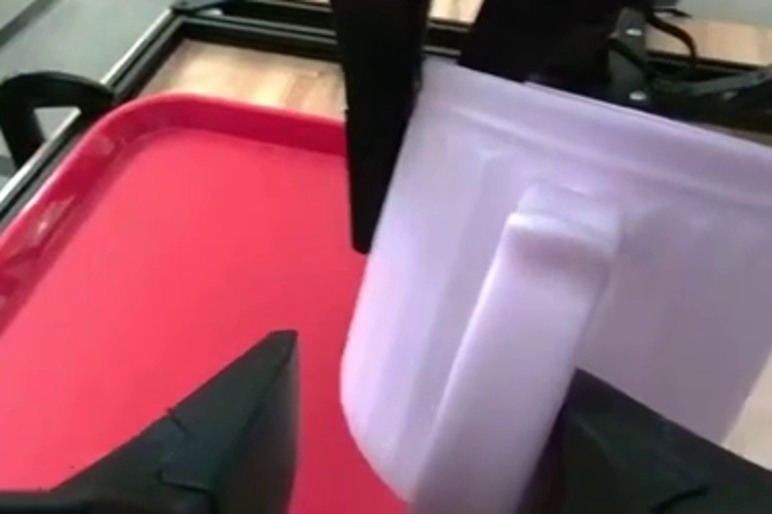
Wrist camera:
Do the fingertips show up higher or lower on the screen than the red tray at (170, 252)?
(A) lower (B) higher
(A)
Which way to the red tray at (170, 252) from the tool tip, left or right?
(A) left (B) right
(A)
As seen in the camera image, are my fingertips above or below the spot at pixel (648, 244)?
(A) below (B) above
(A)
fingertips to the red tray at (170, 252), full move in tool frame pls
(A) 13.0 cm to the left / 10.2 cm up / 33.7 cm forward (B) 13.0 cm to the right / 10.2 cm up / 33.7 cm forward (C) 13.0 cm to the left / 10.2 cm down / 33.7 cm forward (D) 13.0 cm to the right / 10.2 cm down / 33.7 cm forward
(C)
